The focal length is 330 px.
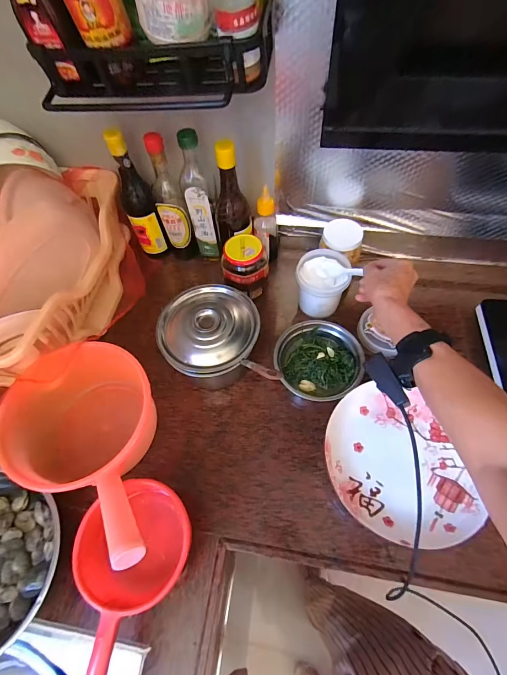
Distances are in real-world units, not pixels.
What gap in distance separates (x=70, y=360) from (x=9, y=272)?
15.4 centimetres

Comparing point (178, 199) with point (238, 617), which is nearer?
point (178, 199)

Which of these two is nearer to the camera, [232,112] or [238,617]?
[232,112]

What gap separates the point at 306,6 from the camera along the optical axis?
585 millimetres

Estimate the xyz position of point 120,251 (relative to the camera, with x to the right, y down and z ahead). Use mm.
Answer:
(-283, -183, 707)

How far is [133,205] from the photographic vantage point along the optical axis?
2.115 ft

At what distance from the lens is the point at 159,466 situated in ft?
1.700

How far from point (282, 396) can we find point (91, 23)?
538 mm

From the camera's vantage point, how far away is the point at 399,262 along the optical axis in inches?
18.47

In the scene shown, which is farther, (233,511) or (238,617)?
(238,617)

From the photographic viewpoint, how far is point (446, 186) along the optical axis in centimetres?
81.4

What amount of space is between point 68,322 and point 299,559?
521 mm

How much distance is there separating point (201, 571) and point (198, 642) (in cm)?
7.4

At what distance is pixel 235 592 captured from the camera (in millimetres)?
1740

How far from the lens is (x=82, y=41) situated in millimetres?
385

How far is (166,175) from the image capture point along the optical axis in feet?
1.974

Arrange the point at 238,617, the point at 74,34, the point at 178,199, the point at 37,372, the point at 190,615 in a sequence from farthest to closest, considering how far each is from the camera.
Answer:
the point at 238,617 > the point at 178,199 > the point at 37,372 > the point at 190,615 > the point at 74,34

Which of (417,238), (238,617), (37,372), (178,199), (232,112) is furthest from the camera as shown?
(238,617)

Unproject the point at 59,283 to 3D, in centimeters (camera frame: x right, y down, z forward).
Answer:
(-32.8, -9.2, 56.4)

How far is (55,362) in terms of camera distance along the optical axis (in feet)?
1.710

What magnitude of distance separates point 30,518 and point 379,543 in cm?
50.0

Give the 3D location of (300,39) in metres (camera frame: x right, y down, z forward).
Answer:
(0.087, -0.558, 0.622)

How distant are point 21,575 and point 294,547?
1.222 feet
